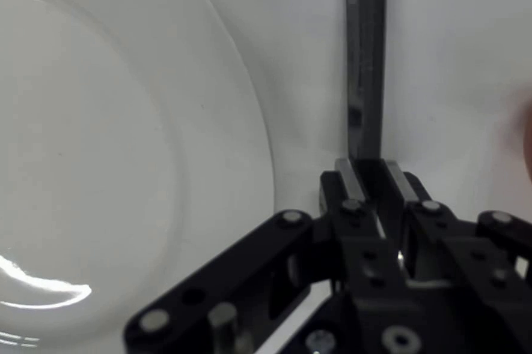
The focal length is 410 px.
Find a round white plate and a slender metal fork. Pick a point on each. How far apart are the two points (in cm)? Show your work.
Round white plate: pixel (220, 102), depth ≈ 17.2 cm
Slender metal fork: pixel (366, 60), depth ≈ 15.9 cm
Difference in the image plane ≈ 6.1 cm
Depth difference = 17.2 − 15.9 = 1.3 cm
Distance = √(difference in the image plane² + depth difference²) = √(6.1² + 1.3²) = 6.2 cm
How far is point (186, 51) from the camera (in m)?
0.169
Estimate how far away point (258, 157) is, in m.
0.174
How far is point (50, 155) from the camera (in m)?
0.192
